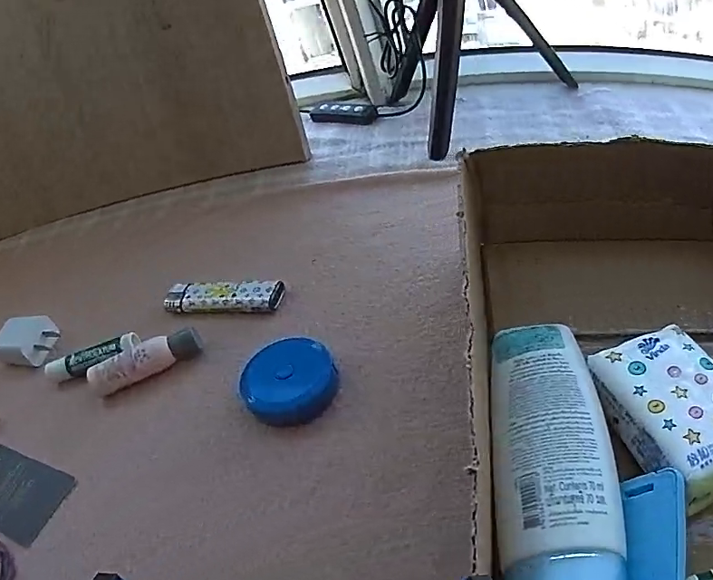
Q1. How far away does the star-patterned tissue pack near <687, 410> sit from the point where this was shot? [millimeters]
A1. From where the picture was taken, the star-patterned tissue pack near <687, 410> is about 186mm away.

Q2. How far away does the blue plastic stand near <655, 560> sit from the point where this was shot? [millimeters]
A2. From where the picture was taken, the blue plastic stand near <655, 560> is about 152mm away.

Q3. How far away does the spot at pixel <436, 396> sit from the point where this was shot? [millimeters]
A3. From where the picture was taken, the spot at pixel <436, 396> is about 261mm away.

Q4. How far away does the spot at pixel <411, 575> sit from the point where this was shot? [millimeters]
A4. From where the picture was taken, the spot at pixel <411, 575> is about 197mm away.

Q5. How far away does the spot at pixel <522, 430> sit from the point where this was shot? [millimeters]
A5. From where the picture was taken, the spot at pixel <522, 430> is about 200mm away.

Q6. How far away does the spot at pixel <153, 277> sit from the point where this was shot? [millimeters]
A6. From where the picture was taken, the spot at pixel <153, 277> is about 401mm away.

Q7. Based on this photo, what's the distance between the blue plastic stand near <655, 560> and the star-patterned tissue pack near <687, 410>? [millimeters]
A7. A straight line from the blue plastic stand near <655, 560> to the star-patterned tissue pack near <687, 410> would be 61mm long.

Q8. Report the depth value at the spot at pixel <518, 555>. [millimeters]
A8. The spot at pixel <518, 555> sits 163mm from the camera.

